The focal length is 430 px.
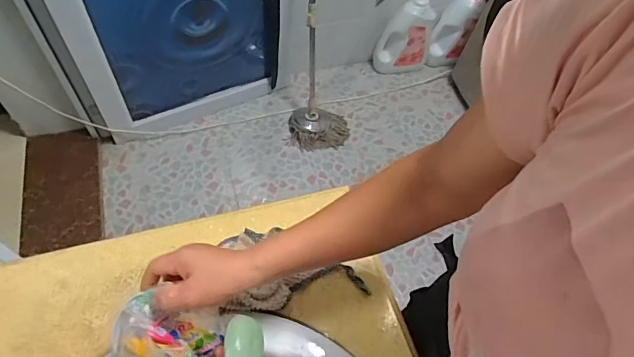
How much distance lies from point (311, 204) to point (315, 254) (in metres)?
0.206

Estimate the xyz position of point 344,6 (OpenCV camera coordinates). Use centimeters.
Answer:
(10.1, -63.3, 157.5)

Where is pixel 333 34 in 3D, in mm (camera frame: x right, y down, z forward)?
(64, -566, 1677)

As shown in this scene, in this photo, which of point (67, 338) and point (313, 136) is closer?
point (67, 338)

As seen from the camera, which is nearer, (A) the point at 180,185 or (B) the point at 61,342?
(B) the point at 61,342

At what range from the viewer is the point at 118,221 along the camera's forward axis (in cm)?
136.3

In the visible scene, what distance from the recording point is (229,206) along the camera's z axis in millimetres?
1443

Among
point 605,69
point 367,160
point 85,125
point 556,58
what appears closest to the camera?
point 605,69

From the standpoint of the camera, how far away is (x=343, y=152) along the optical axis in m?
1.618

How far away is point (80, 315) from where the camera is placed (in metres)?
0.512

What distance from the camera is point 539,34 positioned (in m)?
0.266

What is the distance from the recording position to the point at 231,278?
16.48 inches

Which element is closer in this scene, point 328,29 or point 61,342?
point 61,342

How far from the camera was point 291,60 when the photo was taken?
1.940m

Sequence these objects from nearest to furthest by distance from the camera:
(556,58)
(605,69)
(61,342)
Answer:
(605,69), (556,58), (61,342)

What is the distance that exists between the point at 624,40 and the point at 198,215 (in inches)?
52.32

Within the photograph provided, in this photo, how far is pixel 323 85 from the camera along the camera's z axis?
1766 mm

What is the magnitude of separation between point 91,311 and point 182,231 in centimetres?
14.4

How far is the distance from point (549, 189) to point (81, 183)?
1415 millimetres

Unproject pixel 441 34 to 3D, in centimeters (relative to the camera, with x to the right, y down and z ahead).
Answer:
(51.8, -60.5, 181.7)

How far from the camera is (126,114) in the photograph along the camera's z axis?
56.27 inches

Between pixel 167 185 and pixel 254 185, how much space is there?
29.7 cm

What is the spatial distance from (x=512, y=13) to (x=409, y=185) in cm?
17.7
